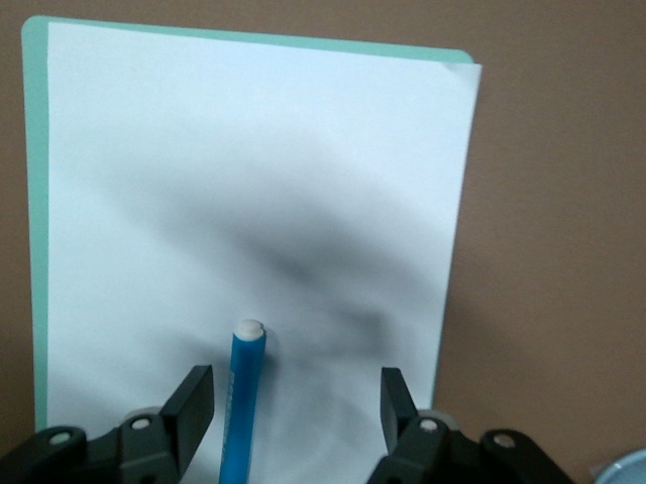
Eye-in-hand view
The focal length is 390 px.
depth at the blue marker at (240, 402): 205 millimeters
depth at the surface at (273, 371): 213 millimeters
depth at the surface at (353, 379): 213 millimeters
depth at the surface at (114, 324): 210 millimeters
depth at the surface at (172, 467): 89 millimeters
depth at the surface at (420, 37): 190 millimeters
